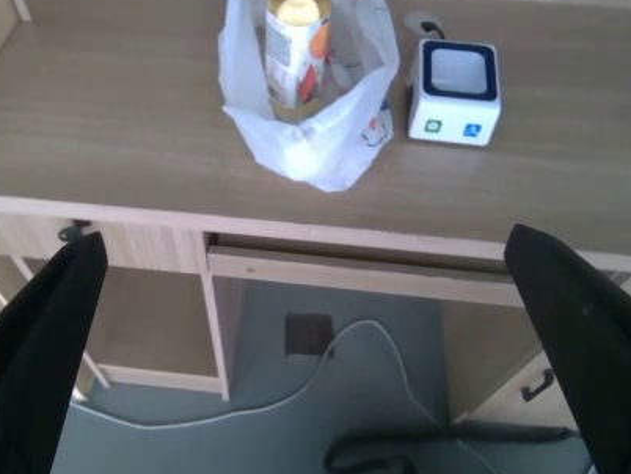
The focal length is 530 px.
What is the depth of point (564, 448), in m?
1.058
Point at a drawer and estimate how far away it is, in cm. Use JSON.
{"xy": [149, 248], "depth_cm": 62.1}
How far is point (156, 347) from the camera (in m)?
1.068
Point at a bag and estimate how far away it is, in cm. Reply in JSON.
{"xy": [320, 151], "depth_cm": 46.1}
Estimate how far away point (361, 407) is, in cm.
110.6
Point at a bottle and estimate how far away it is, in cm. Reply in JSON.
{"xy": [299, 7], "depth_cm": 51.3}
